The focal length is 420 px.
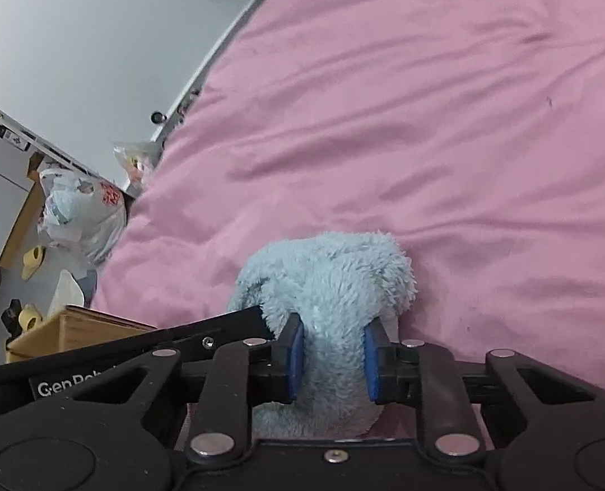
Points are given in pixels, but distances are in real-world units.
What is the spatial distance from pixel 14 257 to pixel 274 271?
2.555 meters

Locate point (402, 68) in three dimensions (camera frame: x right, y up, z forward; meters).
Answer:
(0.068, 0.123, 0.267)

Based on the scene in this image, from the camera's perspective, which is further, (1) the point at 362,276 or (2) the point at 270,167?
(2) the point at 270,167

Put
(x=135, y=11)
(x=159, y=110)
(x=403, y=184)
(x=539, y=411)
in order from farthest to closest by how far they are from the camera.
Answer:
(x=159, y=110) → (x=135, y=11) → (x=403, y=184) → (x=539, y=411)

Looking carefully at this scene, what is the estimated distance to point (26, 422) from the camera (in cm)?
5.5

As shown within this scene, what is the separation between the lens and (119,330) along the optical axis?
0.243m

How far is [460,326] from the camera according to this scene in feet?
0.599

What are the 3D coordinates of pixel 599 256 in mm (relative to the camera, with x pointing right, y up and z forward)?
(132, -6, 152)

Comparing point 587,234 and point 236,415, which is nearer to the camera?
point 236,415

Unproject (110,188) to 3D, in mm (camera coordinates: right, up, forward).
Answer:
(-650, 184, 1298)

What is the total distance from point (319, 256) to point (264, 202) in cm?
15.2

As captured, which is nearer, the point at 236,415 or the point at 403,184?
the point at 236,415

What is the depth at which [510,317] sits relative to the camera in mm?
169

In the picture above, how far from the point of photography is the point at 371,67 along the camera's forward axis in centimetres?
28.4

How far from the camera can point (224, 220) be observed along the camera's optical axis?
319 mm

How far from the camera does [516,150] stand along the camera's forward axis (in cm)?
19.8

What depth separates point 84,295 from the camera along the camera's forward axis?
52.96 inches

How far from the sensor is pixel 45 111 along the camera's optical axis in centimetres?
104.2

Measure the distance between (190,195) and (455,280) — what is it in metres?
0.244

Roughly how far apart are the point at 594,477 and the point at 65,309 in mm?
261

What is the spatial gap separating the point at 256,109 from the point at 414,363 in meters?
0.294

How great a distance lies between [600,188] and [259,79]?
0.967 feet

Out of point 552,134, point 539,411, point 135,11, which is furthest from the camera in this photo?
point 135,11
